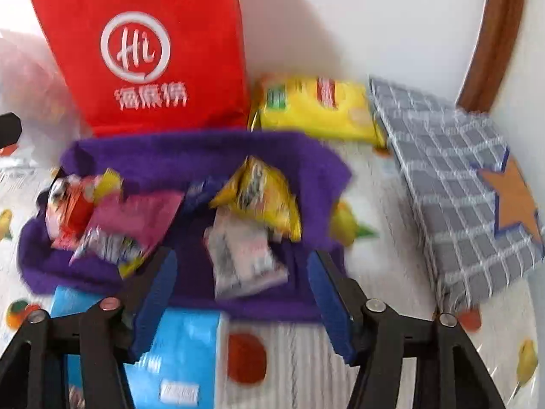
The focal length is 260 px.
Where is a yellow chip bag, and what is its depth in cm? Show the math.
Position in the image: (256, 192)
Edges: (255, 220), (276, 169)
Size in pixels = sqrt((276 - 255)^2 + (220 - 169)^2) = 55 px
Actual size ≈ 4.8 cm
Distance = focal length * actual size / size in pixels = 260 * 4.8 / 55 = 22.7 cm
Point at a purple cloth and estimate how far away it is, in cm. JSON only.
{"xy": [156, 162], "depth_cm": 33.5}
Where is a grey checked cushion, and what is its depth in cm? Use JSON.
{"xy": [439, 144], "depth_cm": 30.4}
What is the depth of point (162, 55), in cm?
24.4
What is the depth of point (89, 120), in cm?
32.1
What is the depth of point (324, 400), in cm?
16.1
